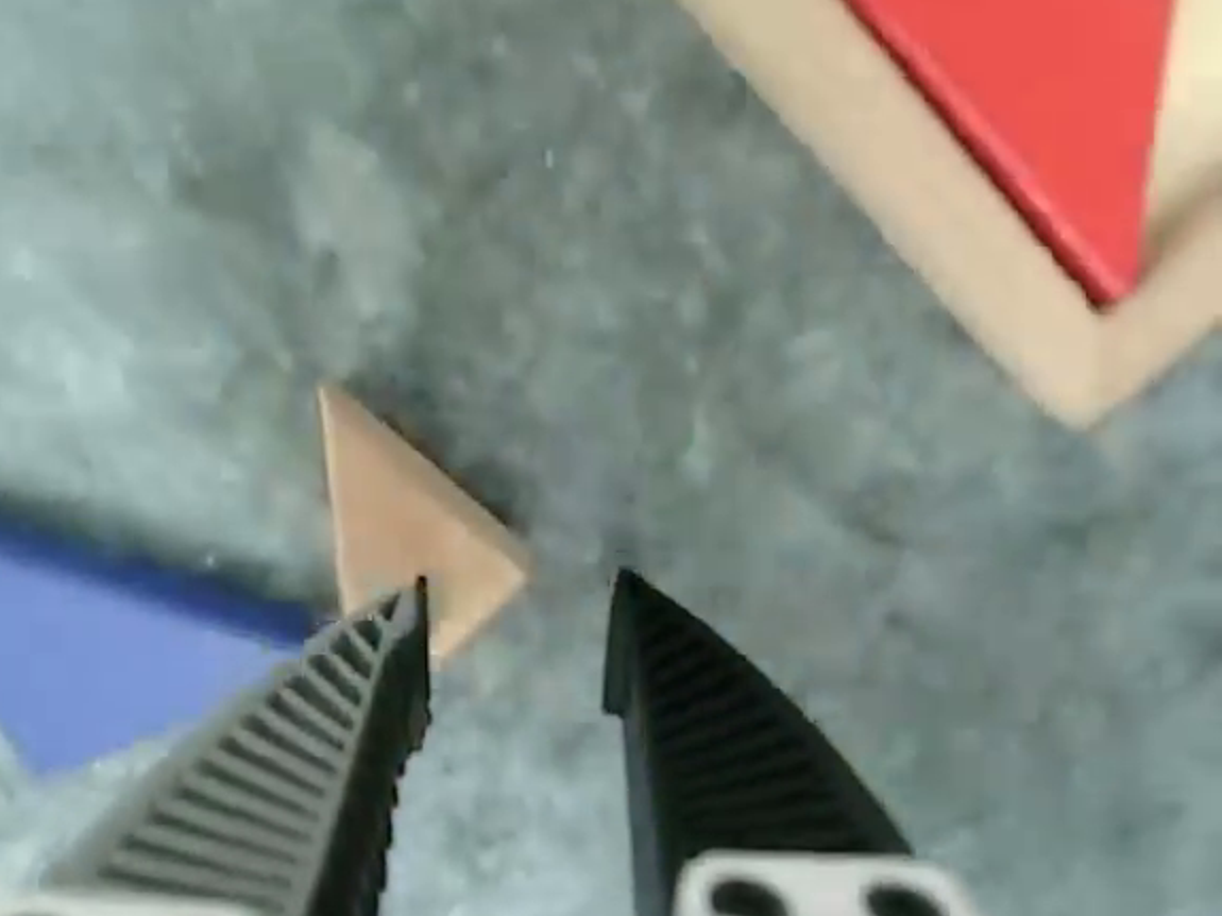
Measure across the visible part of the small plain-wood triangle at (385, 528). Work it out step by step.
Real size ≈ 1.9 cm
Endpoints: (339, 582), (436, 470)
Size in pixels = √((436 − 339)² + (582 − 470)²) = 148 px
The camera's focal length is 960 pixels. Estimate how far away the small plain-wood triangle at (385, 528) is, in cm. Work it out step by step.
Depth = focal length × real size / size in pixels = 960 × 1.9 / 148 = 12.3 cm
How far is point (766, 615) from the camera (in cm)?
13.0
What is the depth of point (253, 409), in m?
0.117
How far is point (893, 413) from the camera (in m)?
0.117
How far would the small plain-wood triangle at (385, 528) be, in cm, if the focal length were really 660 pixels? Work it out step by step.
Depth = focal length × real size / size in pixels = 660 × 1.9 / 148 = 8.5 cm
